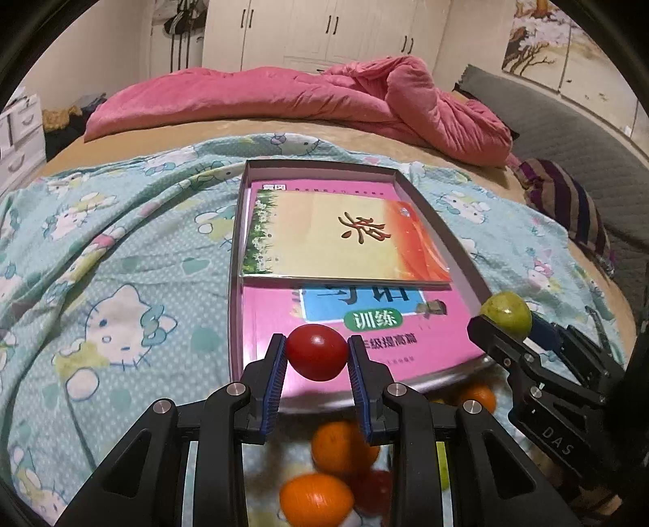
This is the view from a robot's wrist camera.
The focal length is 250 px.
Estimate how far point (136, 164) lies from point (308, 261) in the physical scene. Tell me briefly.
The distance separating point (308, 261) and point (136, 164) is roughly 36.7 centimetres.
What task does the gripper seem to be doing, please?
Picking up a small round fruit
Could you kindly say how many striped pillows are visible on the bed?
There is one striped pillow.
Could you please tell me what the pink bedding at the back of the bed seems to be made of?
Soft fabric
Report the point-to-point distance between the bedspread at (122, 264) and point (356, 264). Answer in a sentence.
The Euclidean distance from the bedspread at (122, 264) to point (356, 264) measures 22.7 centimetres.
Quick one: the bedspread at (122, 264) or point (164, 205), which is farther out from the camera? Answer in a sentence.
Of point (164, 205) and the bedspread at (122, 264), the more remote from the camera is point (164, 205).
Determine whether point (356, 264) is positioned at a distance of less than 50 centimetres from the camera. Reply YES or NO.
YES
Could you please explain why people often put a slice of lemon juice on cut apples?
The acid in lemon juice slows the browning of the cut apple.
